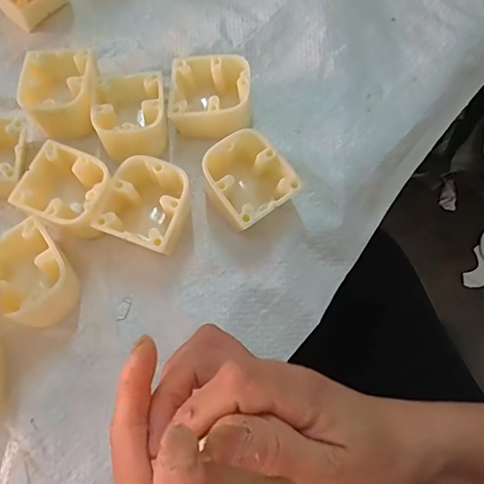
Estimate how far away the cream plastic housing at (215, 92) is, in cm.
32.3
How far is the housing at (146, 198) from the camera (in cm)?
29.5
